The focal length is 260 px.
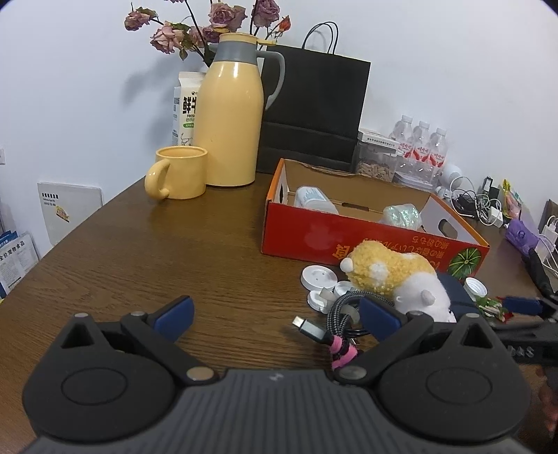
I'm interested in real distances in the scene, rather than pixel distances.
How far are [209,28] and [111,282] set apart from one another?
0.50 meters

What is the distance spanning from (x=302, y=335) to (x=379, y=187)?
0.38 m

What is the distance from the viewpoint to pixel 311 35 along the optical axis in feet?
1.84

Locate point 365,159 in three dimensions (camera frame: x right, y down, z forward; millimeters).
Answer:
(219, -183, 605)

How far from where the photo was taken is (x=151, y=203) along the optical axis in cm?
40.3

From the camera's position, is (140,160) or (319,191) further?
(140,160)

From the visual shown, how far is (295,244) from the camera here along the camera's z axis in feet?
1.01

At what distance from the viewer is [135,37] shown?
21.54 inches

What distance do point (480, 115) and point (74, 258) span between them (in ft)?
3.56

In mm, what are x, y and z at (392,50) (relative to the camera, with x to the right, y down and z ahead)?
(331, -524, 557)

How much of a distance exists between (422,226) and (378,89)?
0.42 meters

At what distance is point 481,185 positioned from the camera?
72.4cm

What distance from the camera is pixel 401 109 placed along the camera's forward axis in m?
0.64

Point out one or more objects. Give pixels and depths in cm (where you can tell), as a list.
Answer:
- white bottle (314, 198): 33.1 cm
- yellow mug (180, 172): 40.4 cm
- yellow jug (230, 118): 44.4 cm
- pink tie (347, 356)
- black paper bag (314, 115): 57.2 cm
- milk carton (187, 108): 50.4 cm

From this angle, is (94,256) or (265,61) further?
(265,61)

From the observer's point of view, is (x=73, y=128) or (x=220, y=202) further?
(x=73, y=128)

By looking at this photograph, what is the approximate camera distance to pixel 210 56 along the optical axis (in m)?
0.48

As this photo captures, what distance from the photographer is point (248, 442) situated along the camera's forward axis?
0.04m
